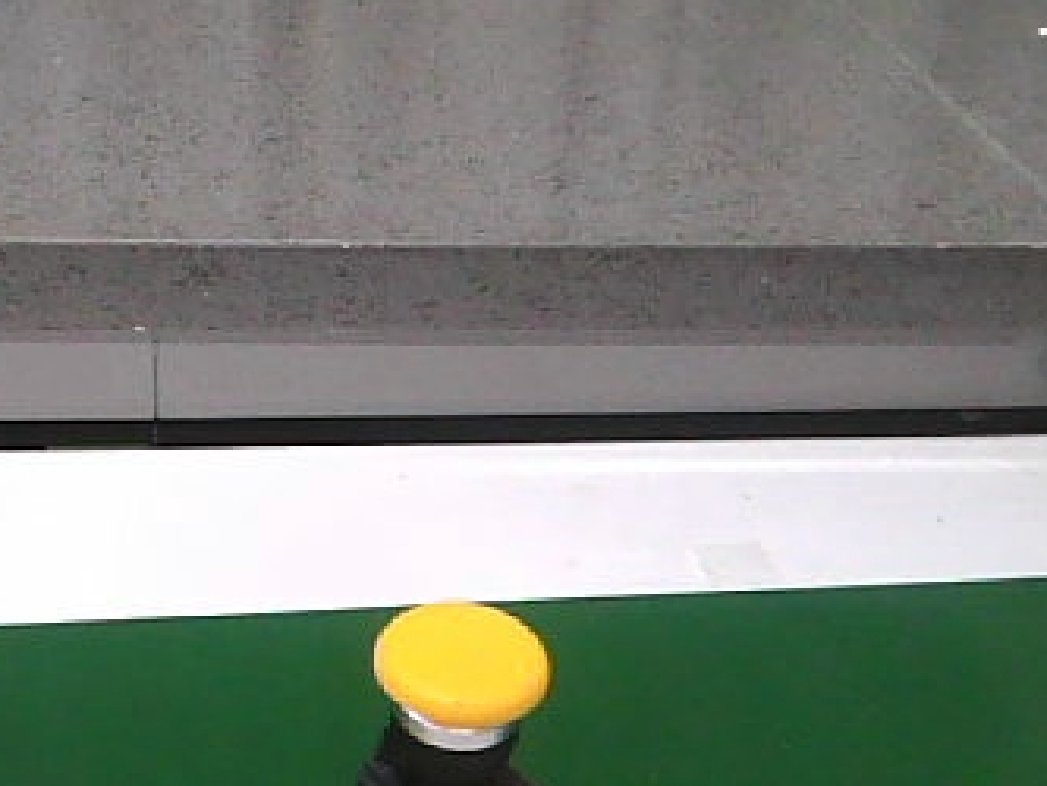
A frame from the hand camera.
- The yellow button seen at (466, 664) width?
A: 4 centimetres B: 7 centimetres
- A
